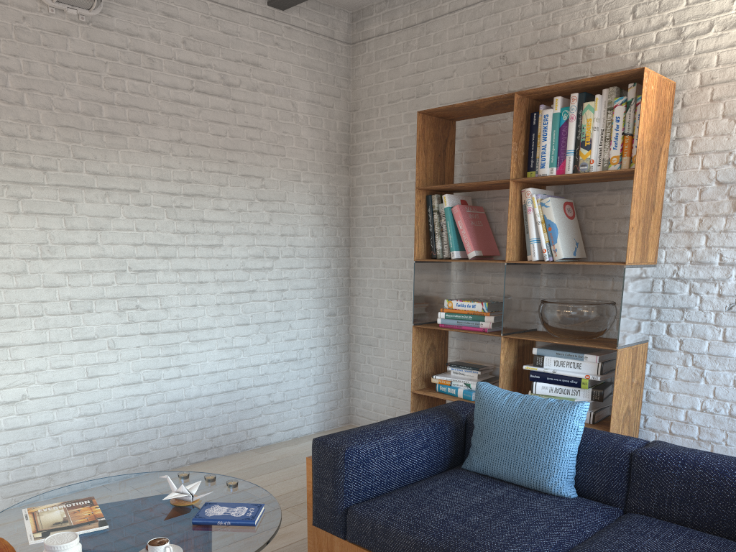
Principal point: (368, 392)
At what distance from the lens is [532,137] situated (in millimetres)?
3262

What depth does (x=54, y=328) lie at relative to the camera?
3395 mm

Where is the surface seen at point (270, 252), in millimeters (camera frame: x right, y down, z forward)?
(-668, -961, 4296)

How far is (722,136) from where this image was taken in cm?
294

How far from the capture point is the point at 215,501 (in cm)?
248

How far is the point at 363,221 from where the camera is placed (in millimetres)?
4677

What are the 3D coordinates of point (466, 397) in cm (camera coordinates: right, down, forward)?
(59, 3, 378)

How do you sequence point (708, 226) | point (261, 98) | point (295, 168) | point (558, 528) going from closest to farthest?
point (558, 528)
point (708, 226)
point (261, 98)
point (295, 168)

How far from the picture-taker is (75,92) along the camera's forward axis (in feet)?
10.7

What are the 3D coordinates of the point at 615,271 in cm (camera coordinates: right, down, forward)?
(134, -66, 339)

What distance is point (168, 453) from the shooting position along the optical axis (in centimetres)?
400

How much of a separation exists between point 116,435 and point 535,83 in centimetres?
318

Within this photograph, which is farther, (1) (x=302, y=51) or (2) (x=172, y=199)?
(1) (x=302, y=51)

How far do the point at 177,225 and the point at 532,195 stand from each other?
2.07 m

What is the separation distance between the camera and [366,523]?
2.42 m

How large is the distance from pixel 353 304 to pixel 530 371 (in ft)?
6.10

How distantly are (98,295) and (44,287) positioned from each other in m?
0.29

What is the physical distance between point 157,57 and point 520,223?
225 centimetres

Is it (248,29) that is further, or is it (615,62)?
(248,29)

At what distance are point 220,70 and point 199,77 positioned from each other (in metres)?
0.16

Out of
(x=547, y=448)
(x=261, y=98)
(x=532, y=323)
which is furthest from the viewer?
(x=261, y=98)

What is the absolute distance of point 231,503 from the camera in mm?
2405

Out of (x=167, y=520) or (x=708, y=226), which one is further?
(x=708, y=226)
